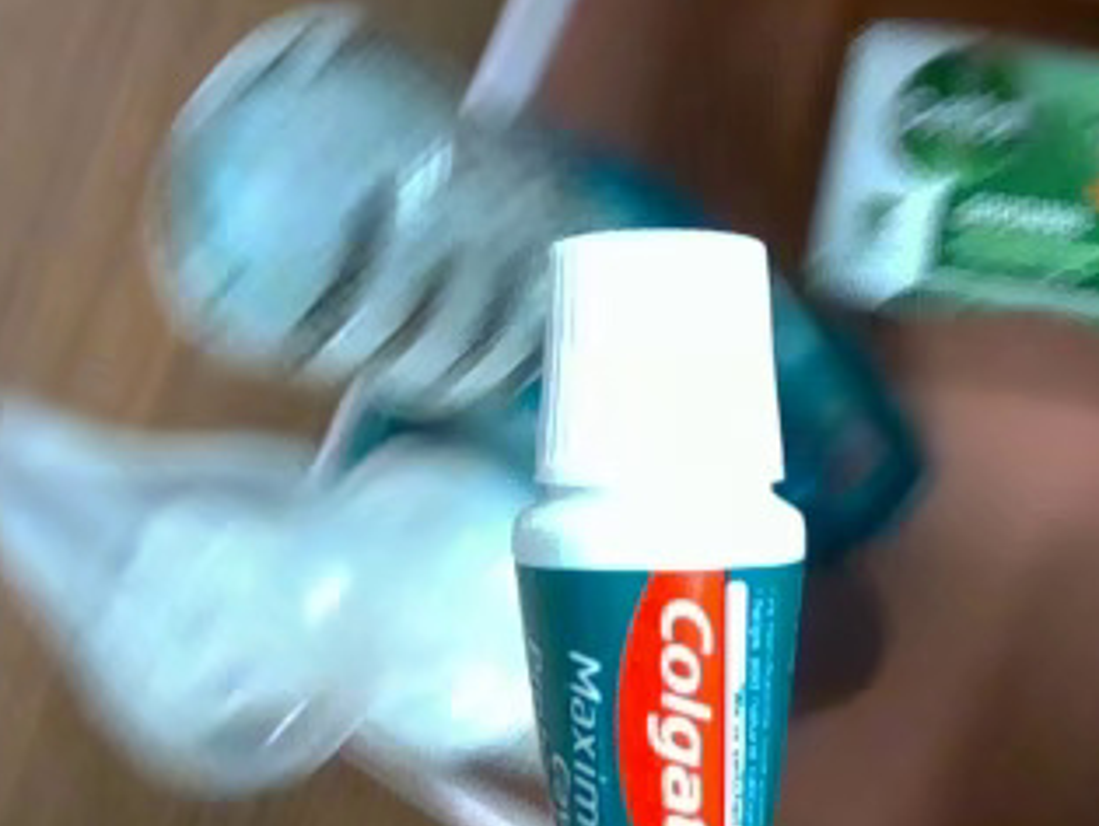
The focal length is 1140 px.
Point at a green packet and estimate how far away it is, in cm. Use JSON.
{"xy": [1062, 180], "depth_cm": 21.7}
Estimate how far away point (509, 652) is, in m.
0.150
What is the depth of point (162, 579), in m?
0.118
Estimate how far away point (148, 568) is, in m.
0.119
